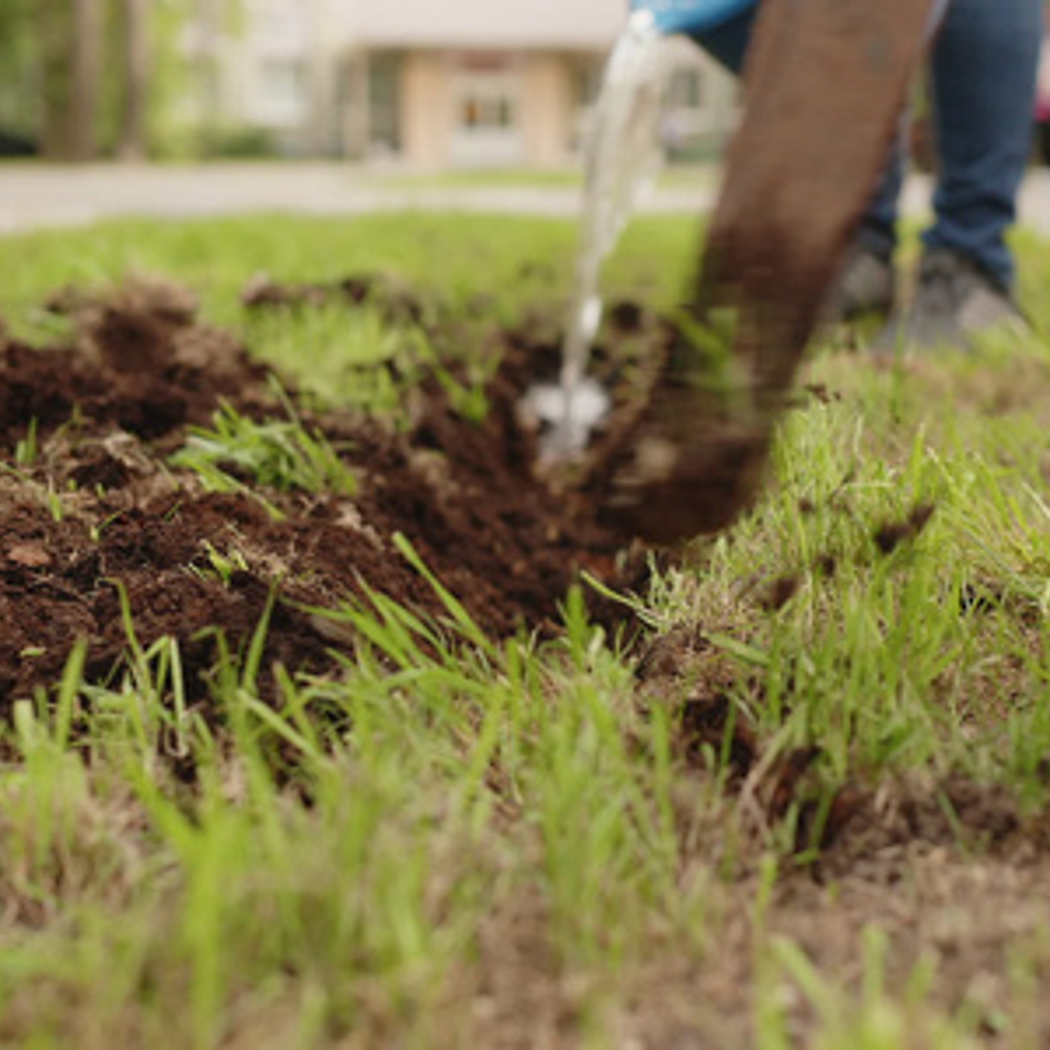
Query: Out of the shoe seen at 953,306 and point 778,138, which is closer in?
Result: Should be point 778,138.
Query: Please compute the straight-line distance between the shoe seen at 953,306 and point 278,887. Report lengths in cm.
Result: My estimate is 145.5 centimetres.
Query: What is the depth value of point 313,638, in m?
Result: About 1.685 metres from the camera.
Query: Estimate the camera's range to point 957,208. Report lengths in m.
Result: 2.728 metres from the camera.
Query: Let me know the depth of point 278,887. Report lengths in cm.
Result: Close to 140.3 centimetres.
